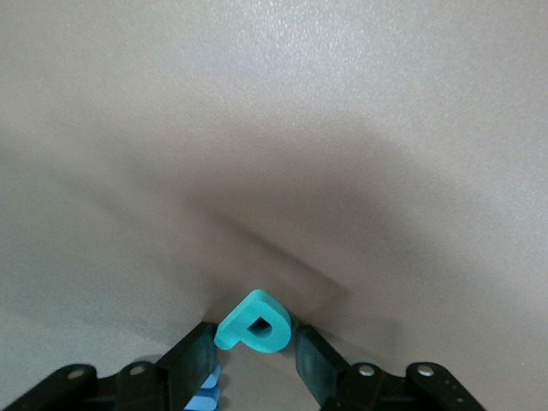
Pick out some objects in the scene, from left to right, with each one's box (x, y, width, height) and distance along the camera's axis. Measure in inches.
1. blue foam piece: [201, 364, 20, 25], 5.9 in
2. blue foam piece: [214, 289, 77, 64], 5.7 in

